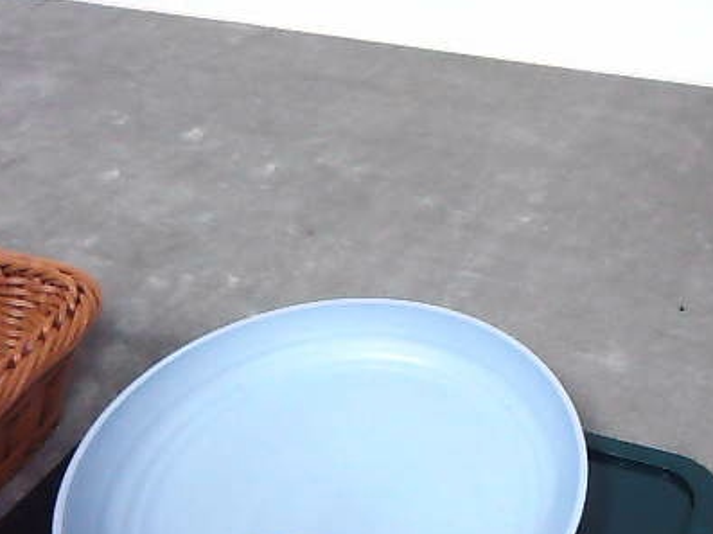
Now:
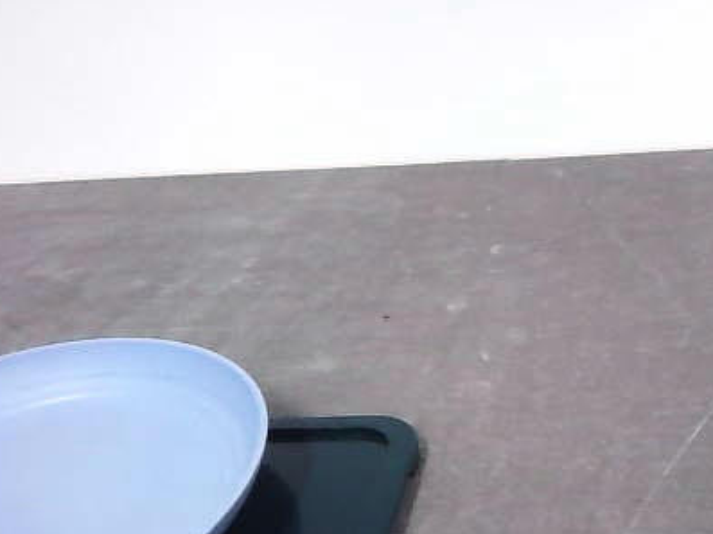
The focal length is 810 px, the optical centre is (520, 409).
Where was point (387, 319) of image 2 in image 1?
[683, 311]
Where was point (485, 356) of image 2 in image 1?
out of view
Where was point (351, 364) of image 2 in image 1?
[645, 366]
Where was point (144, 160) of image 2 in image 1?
[429, 32]
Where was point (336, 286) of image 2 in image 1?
[628, 252]
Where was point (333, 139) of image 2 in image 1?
[631, 45]
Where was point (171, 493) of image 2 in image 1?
[477, 503]
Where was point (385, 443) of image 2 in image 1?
[690, 495]
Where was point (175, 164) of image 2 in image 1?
[459, 42]
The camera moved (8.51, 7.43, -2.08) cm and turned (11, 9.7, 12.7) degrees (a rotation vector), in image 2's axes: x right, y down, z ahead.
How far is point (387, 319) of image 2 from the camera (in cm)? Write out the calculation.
In image 1: (683, 311)
Lens distortion: small
With the camera's turn undone = (683, 311) rotated by (-11, -9.7, -12.7) degrees = (536, 449)
Shift in x = 536 - 387 = 149 px
Pixels from centre = 536 - 520 = 16 px
Depth = (focal length * move right - pixels from centre * move ahead) / shift = (810 * 8.51 - 16 * (-2.08)) / 149 = (6893.1 - (-33.28)) / 149 = 6926.38 / 149 = 46.5 cm
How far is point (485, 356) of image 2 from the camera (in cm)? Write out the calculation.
In image 1: out of view, so can't triangulate
Estimated depth ≈ 42.3 cm
